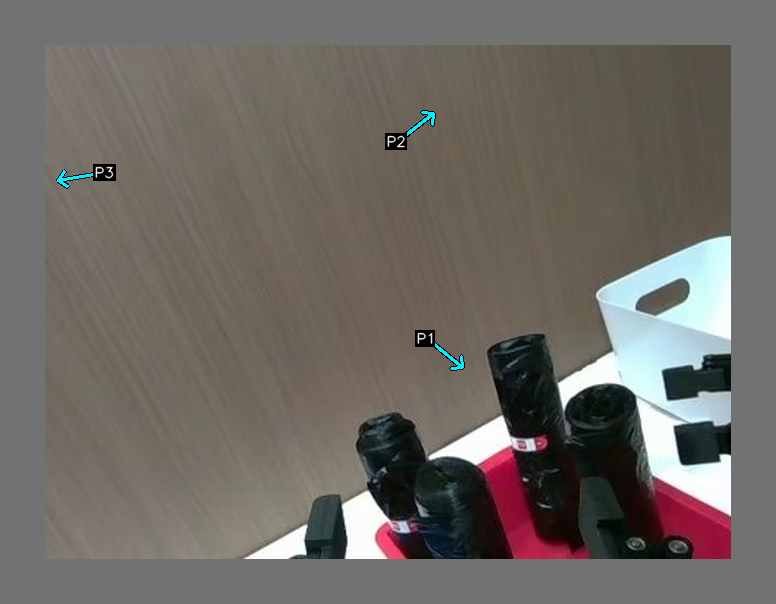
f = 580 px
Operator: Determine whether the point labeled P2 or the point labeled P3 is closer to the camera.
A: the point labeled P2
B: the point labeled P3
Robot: B
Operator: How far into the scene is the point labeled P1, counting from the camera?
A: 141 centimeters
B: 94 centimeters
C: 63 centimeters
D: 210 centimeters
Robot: C
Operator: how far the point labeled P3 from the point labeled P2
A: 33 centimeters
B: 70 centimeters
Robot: A
